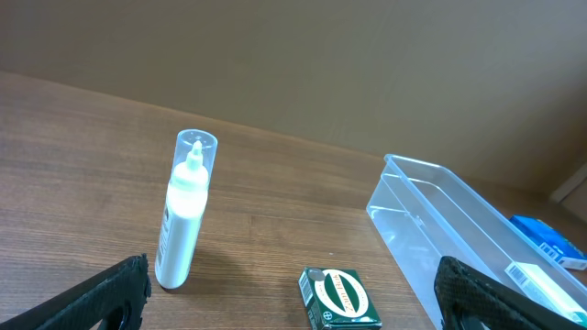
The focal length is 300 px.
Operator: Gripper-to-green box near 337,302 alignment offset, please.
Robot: Right by 4.0 centimetres, down by 16.4 centimetres
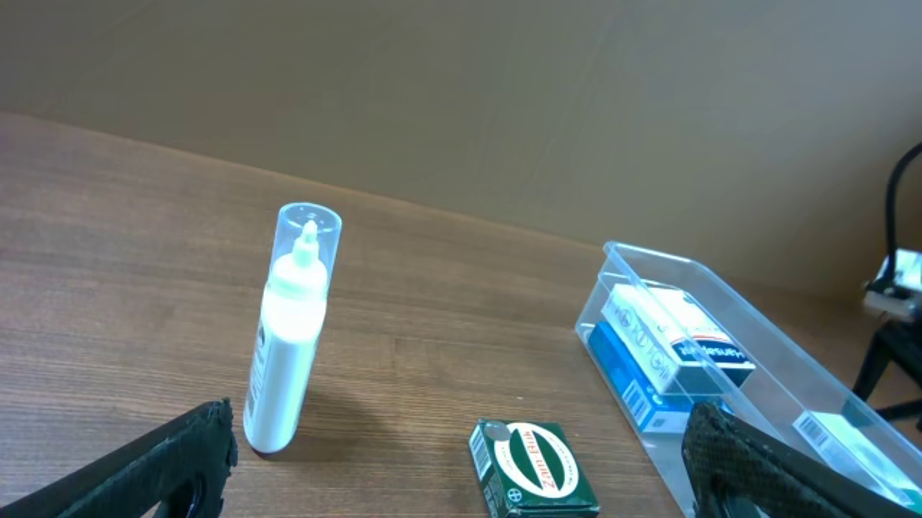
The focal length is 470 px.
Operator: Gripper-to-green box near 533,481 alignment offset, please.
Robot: Right by 4.2 centimetres, down by 16.4 centimetres
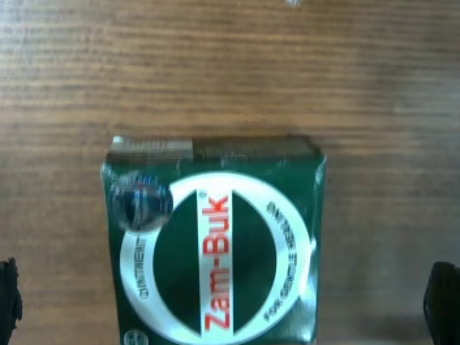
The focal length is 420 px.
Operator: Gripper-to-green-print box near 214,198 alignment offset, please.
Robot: Left by 0.2 centimetres, up by 0.4 centimetres
